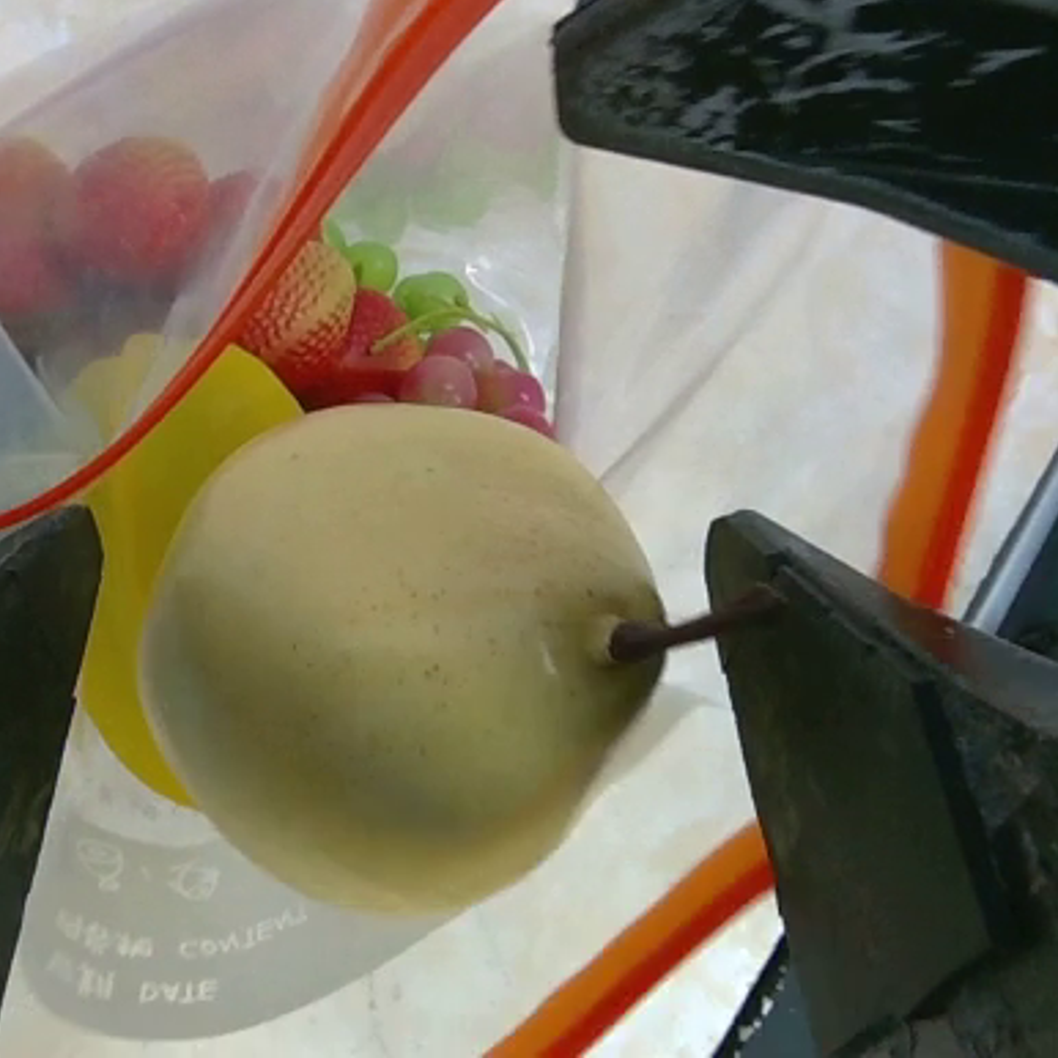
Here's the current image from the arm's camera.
A grasp on the yellow pear @ 387,694 requires a jaw opening of about 6 cm.
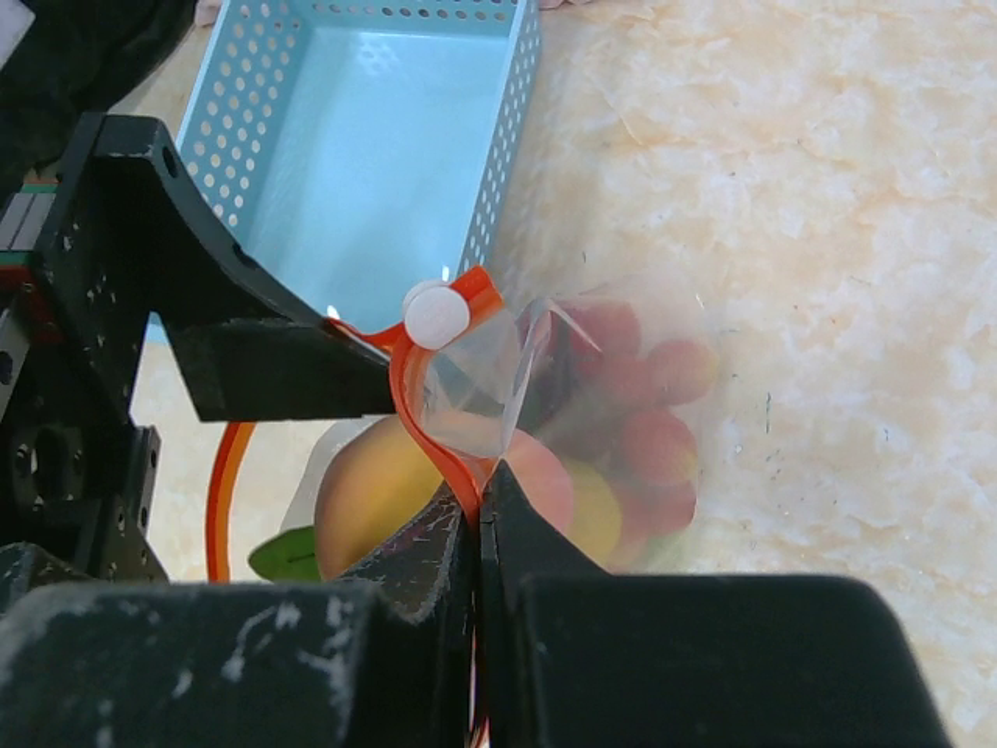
A grasp on the peach @ 683,365 requires a jaw opening of about 4 cm.
